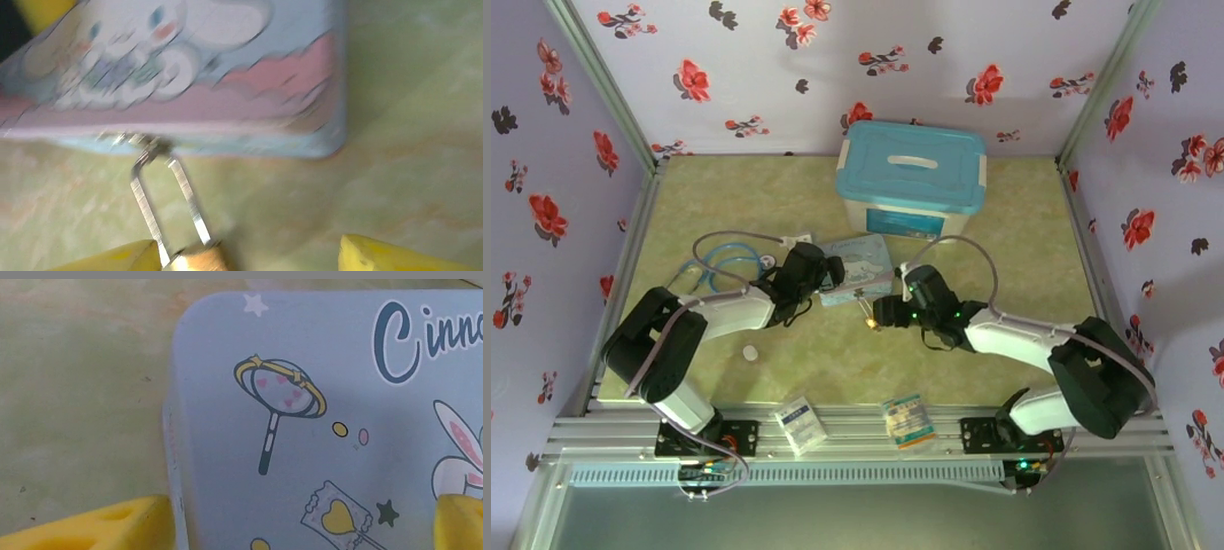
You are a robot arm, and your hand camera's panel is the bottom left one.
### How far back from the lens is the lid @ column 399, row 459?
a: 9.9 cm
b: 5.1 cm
a: 9.9 cm

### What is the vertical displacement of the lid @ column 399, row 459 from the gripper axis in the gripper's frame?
up by 0.4 cm

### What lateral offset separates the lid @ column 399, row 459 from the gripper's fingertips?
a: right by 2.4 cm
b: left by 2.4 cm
a: right by 2.4 cm

